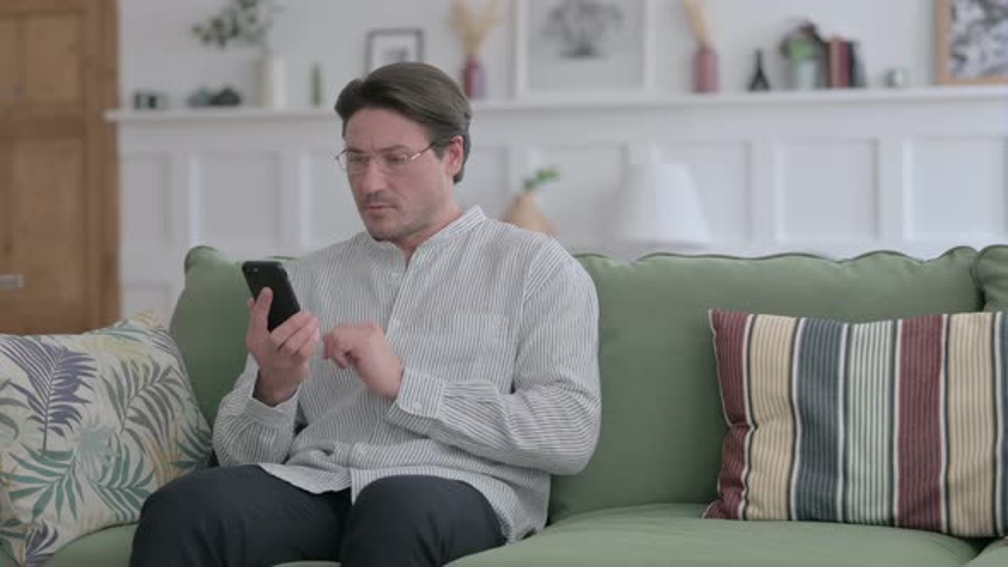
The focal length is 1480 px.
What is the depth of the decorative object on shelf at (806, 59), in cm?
544.5
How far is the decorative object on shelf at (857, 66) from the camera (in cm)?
539.1
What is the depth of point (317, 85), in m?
5.930
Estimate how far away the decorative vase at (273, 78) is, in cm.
593.8
